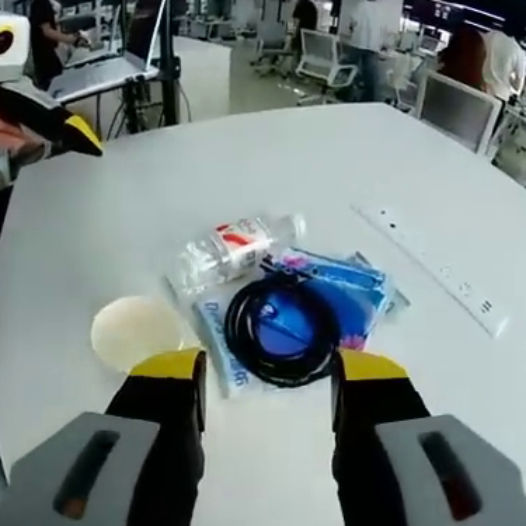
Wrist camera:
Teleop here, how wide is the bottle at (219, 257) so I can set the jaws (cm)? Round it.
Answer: Maybe 6 centimetres.
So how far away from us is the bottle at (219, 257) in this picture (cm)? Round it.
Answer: It's 31 centimetres away.
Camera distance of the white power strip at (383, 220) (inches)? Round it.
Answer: I'd estimate 17 inches.
